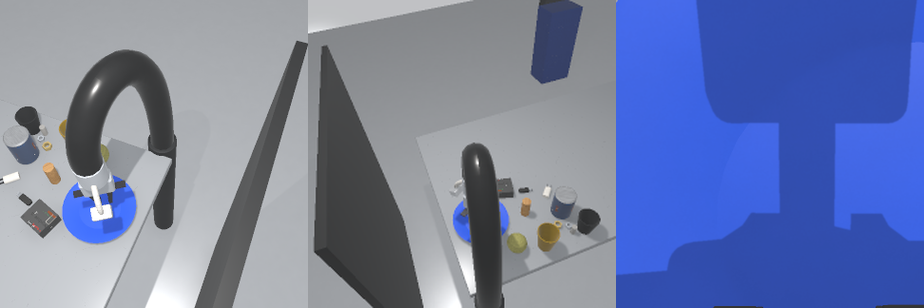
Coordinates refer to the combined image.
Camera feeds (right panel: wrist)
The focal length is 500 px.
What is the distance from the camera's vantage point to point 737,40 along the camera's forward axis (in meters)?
0.13

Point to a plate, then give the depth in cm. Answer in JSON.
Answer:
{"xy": [860, 152], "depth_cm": 14.6}

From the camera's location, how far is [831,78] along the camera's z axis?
0.460 ft

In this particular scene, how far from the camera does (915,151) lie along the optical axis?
14.4 centimetres

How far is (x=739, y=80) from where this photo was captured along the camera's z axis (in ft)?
0.46

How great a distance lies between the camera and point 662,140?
0.15m

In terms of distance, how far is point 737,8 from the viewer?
0.424ft

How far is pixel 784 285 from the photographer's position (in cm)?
16.5

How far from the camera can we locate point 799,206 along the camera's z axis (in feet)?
0.51
